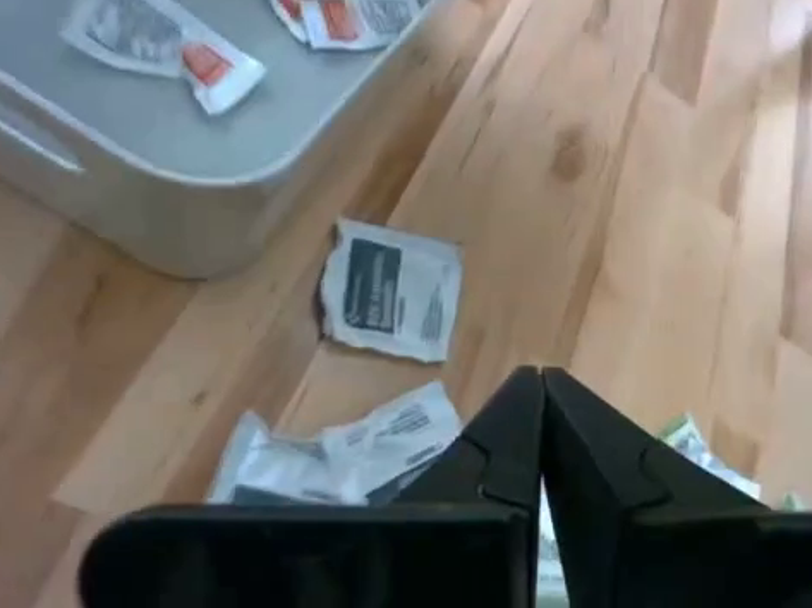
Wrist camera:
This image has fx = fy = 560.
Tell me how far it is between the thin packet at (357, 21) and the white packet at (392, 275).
about 11.8 cm
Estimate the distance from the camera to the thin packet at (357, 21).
about 24.3 cm
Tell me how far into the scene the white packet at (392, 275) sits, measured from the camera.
about 21.7 cm
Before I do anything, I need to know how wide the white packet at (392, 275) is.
about 5.3 cm
